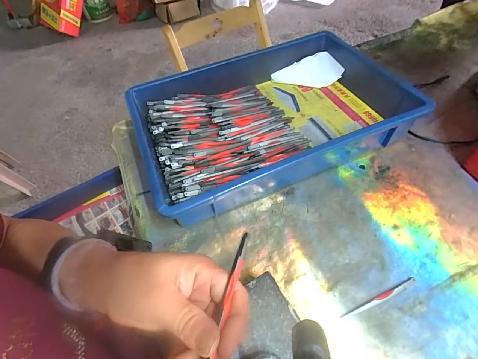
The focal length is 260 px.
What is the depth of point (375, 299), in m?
0.298
